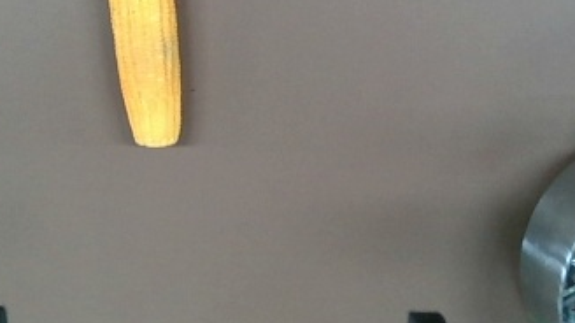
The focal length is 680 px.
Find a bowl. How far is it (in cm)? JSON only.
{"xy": [570, 236], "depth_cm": 51.9}
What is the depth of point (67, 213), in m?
0.580
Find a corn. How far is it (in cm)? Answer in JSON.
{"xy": [148, 48], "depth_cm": 51.5}
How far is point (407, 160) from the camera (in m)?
0.581
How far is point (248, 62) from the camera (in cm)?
56.4
